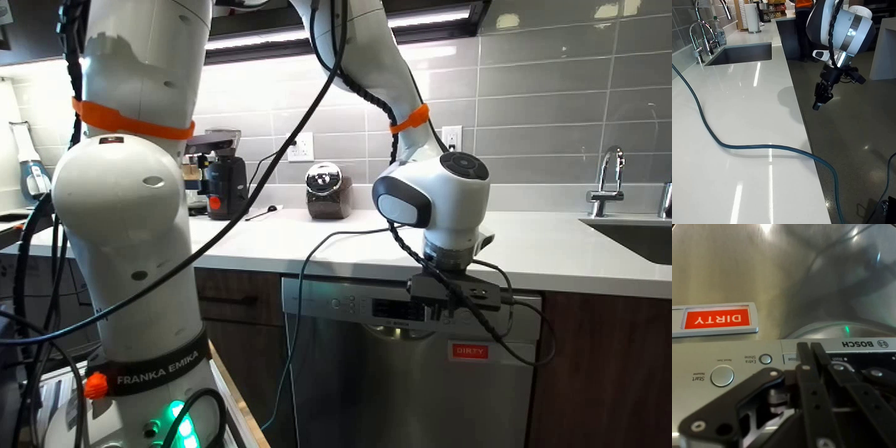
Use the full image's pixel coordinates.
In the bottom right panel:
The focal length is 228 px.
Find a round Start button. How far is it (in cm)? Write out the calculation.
Location: (722, 375)
Opposite edges: (710, 376), (734, 376)
Apparent span = 734 - 710 = 24 px
True span ≈ 2.1 cm
Depth = focal length × true span / apparent span = 228 × 2.1 / 24 = 19.9 cm
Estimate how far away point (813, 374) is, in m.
0.122
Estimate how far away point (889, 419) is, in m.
0.080
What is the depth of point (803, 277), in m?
0.377
